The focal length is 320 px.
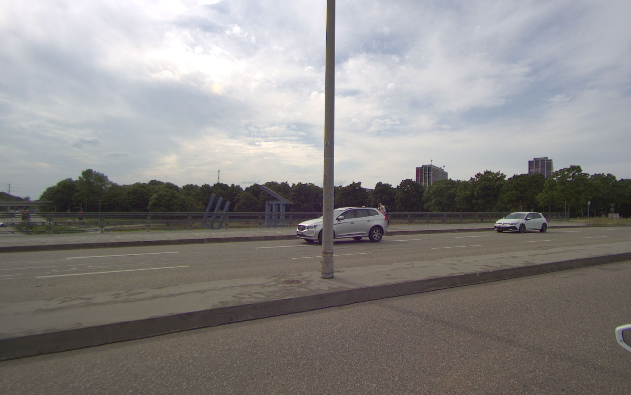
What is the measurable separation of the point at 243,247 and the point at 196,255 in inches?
87.0

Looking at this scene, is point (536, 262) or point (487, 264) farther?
point (536, 262)

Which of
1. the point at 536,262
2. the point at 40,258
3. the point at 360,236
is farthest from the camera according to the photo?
the point at 360,236

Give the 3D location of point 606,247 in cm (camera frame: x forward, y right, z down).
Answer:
(936, 834, 131)

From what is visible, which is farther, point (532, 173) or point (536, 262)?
point (532, 173)

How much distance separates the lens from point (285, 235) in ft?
56.7

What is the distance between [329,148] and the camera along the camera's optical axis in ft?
17.9

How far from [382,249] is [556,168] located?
71.6 metres

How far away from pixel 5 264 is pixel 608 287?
12730mm

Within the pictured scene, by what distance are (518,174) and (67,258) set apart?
280ft

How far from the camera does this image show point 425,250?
10.6m

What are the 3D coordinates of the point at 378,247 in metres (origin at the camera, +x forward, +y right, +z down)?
(11.69, 2.17, 1.63)

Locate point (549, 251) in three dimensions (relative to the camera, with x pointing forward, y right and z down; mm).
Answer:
(8428, 6022, 1283)

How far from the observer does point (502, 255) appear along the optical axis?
300 inches

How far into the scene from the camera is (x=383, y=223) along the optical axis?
638 inches

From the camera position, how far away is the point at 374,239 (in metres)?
15.1

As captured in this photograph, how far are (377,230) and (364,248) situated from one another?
15.4 feet

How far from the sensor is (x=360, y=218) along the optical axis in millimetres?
15381

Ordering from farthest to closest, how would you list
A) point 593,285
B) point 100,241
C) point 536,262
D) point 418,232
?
1. point 418,232
2. point 100,241
3. point 536,262
4. point 593,285

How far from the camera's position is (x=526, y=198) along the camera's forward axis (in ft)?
244

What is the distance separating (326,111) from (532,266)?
18.2ft

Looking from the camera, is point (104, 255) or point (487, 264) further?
point (104, 255)

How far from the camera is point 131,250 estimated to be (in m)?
10.9
